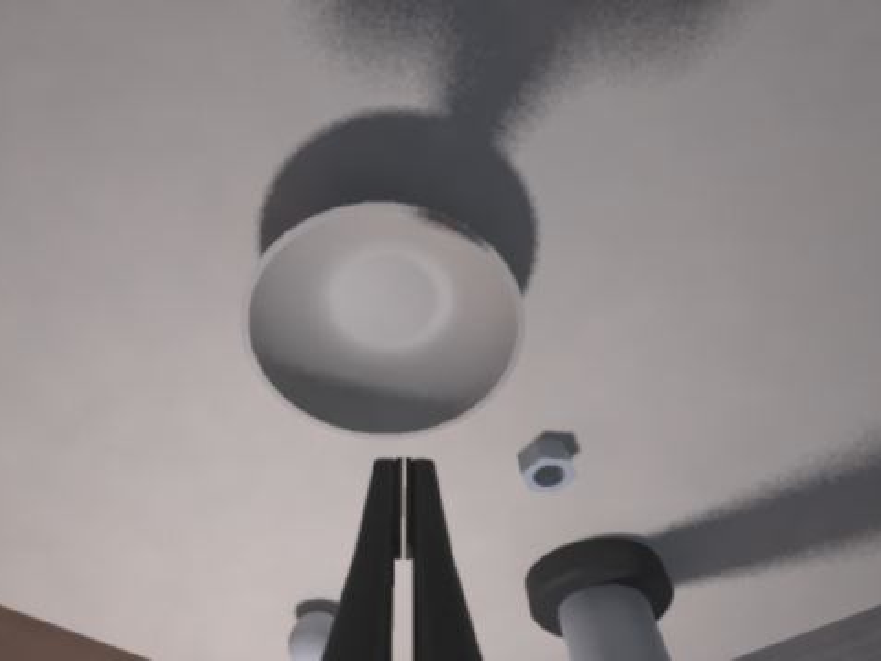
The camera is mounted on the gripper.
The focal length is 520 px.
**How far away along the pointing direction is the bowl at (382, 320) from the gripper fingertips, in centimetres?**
8.7 centimetres

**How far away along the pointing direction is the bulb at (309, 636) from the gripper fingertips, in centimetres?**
7.0 centimetres

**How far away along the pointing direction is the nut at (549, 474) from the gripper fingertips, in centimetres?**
8.7 centimetres

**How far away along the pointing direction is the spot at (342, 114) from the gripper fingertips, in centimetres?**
9.0 centimetres

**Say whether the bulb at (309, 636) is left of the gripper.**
yes

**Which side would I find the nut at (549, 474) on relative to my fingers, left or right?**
right

